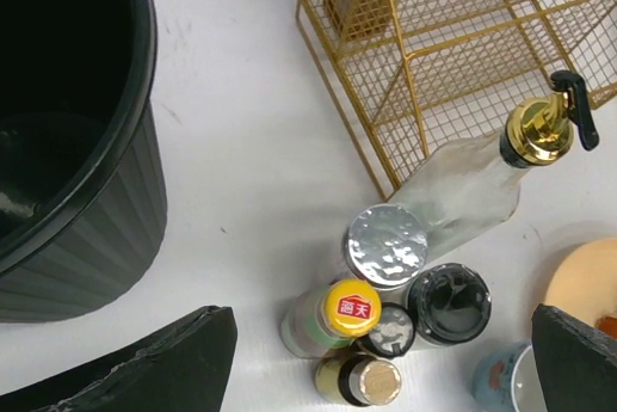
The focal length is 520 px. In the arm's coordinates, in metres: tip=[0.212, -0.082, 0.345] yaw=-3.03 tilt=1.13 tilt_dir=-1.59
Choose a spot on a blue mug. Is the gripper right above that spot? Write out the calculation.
Blue mug: at (506, 398)
Where the gripper would land: (283, 357)
Gap right in the picture ≈ 0.166 m
Gap up in the picture ≈ -0.033 m
Picture right, in the arm's axes = (cos(yaw), sin(yaw)) = (cos(-3.03), sin(-3.03)) = (-0.994, -0.111)
Picture up, in the arm's axes = (-sin(yaw), cos(yaw)) = (0.111, -0.994)
Move = gap right × picture right + gap up × picture up = 0.166 × (-0.994, -0.111) + (-0.033) × (0.111, -0.994) = (-0.169, 0.014) m
Goal = tip + move = (0.212, -0.082) + (-0.169, 0.014) = (0.043, -0.068) m
Length of the move = √((-0.169)² + 0.014²) = 0.170 m
Lined up (within 0.02 m)? 0.170 ≥ 0.02, so no
